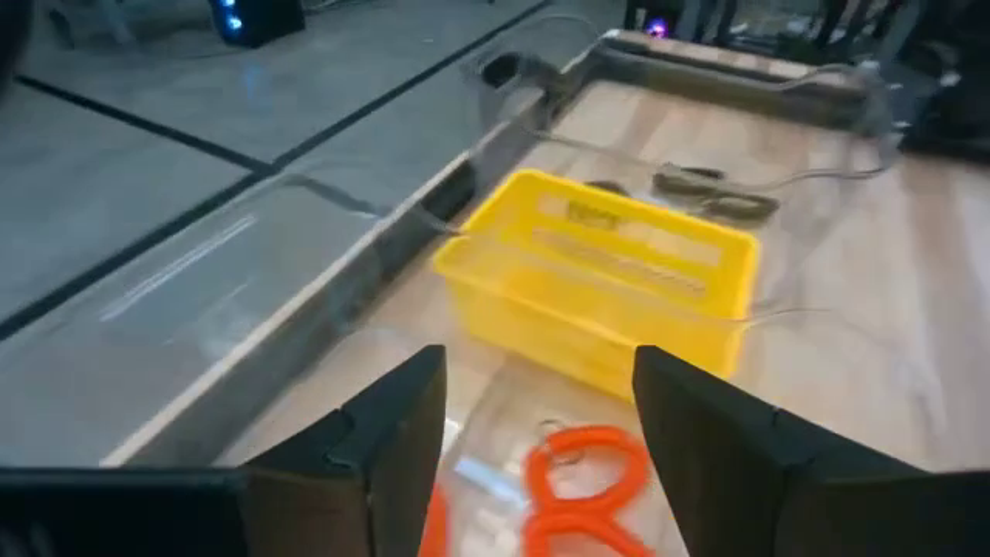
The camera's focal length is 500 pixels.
The horizontal offset in the image from the tool tip to the red-orange keychain at column 582, row 515 is 27 millimetres to the right.
